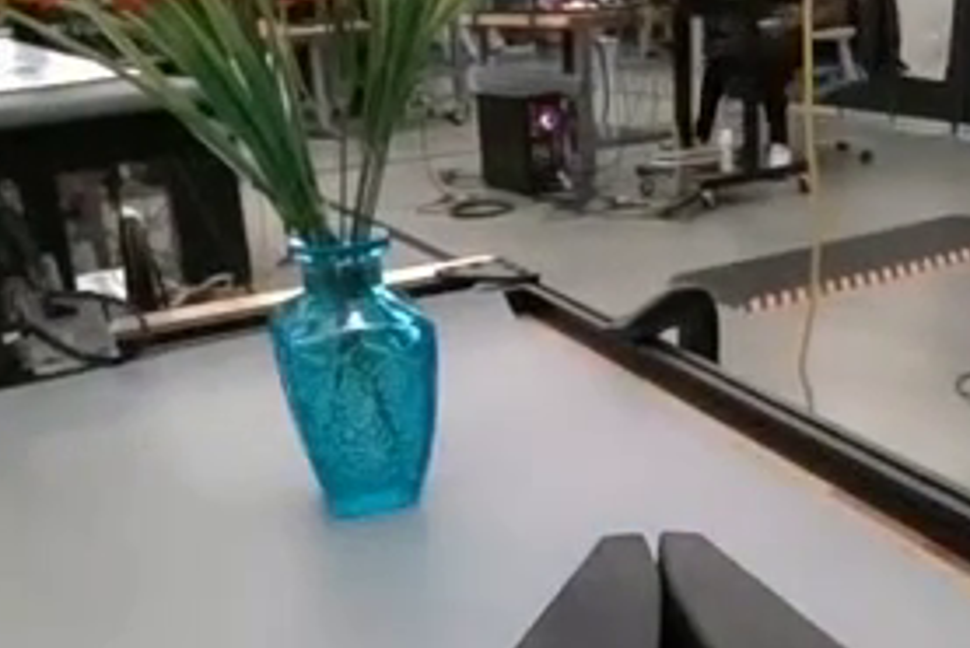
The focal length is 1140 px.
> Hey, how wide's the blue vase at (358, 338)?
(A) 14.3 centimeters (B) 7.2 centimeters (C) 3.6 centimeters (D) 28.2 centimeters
(B) 7.2 centimeters
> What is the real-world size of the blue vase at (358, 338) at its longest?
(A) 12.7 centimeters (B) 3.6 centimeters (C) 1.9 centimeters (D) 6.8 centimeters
(A) 12.7 centimeters
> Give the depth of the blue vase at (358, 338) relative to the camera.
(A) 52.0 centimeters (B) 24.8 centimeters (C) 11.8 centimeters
(A) 52.0 centimeters
